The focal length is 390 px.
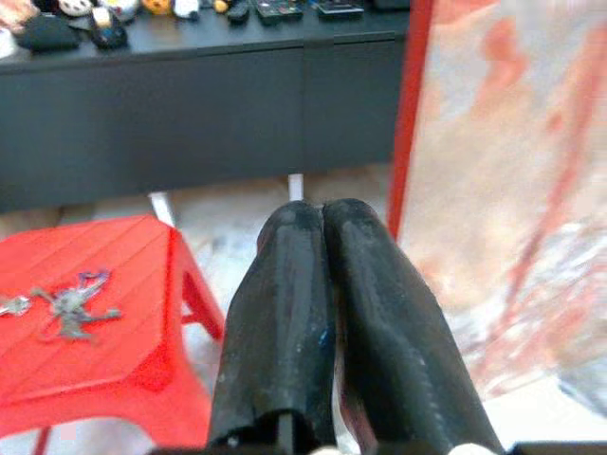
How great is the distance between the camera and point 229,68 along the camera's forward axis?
817mm

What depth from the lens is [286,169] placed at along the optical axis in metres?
1.001

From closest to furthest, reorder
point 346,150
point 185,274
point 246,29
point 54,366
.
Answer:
point 54,366, point 185,274, point 246,29, point 346,150

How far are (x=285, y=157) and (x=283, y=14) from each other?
0.330 metres

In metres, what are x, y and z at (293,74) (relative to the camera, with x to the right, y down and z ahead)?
(-0.019, -0.333, 0.846)

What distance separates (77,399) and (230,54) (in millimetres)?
688

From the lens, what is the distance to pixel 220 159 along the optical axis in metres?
0.946

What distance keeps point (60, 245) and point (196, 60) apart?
0.481 m

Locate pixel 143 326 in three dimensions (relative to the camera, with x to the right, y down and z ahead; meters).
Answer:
(-0.170, 0.110, 0.408)

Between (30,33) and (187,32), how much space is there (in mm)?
307

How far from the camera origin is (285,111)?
895mm

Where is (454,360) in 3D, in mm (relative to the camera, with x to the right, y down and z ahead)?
(25, 23, 63)

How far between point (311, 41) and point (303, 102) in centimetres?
13.4

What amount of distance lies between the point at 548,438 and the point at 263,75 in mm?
932

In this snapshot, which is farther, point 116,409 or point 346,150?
point 346,150

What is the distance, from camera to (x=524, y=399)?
2.569 feet

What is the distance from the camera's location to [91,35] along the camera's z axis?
2.608 ft

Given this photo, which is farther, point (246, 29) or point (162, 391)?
point (246, 29)

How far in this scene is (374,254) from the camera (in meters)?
0.067

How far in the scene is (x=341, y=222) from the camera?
0.079m

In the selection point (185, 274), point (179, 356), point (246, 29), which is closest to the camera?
point (179, 356)

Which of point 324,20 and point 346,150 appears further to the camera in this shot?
point 346,150

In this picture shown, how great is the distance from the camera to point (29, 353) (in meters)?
0.385
